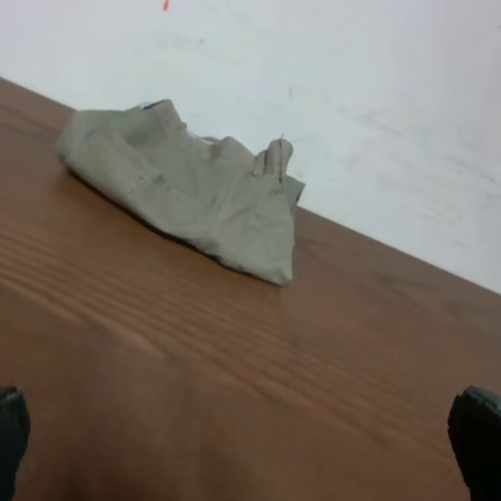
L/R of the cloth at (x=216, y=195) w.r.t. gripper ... left
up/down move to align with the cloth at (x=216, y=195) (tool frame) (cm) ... 7.9 down
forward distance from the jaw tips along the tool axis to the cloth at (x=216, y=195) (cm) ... 36.8
